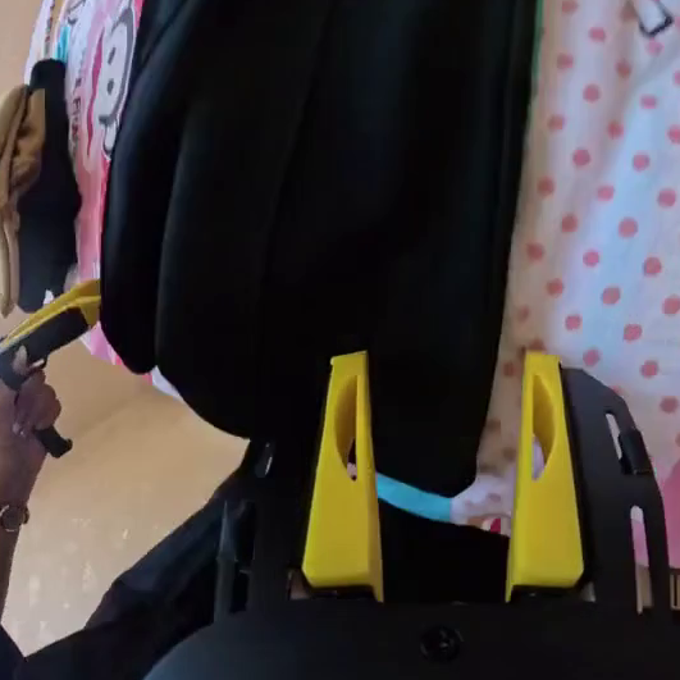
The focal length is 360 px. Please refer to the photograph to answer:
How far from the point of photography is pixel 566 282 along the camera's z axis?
121 mm

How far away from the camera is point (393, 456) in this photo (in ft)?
0.599

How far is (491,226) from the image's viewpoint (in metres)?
0.131

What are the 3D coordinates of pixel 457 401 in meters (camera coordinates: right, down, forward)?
(0.054, 0.029, 0.159)

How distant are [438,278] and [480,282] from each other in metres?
0.019

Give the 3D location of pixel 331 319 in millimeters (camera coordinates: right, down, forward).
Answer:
(-5, -10, 177)

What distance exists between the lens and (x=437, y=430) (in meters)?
0.168

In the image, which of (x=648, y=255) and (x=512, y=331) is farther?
(x=512, y=331)

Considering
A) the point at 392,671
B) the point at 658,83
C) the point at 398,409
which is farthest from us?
the point at 398,409

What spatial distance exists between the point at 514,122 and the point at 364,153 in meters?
0.063

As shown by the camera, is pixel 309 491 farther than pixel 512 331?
No

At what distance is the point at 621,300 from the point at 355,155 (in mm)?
127

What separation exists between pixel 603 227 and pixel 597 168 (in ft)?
0.077

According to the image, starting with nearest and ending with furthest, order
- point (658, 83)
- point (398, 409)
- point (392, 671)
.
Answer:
1. point (392, 671)
2. point (658, 83)
3. point (398, 409)

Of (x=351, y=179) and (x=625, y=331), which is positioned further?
(x=351, y=179)

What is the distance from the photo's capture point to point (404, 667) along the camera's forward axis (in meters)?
0.038

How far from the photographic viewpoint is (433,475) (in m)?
0.175

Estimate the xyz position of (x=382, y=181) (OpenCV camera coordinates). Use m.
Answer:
(0.015, -0.068, 0.145)

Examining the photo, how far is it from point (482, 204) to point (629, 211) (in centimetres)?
5.9

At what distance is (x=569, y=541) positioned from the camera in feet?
0.171

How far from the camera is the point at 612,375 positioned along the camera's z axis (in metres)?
0.117

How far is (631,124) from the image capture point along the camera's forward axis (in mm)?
89
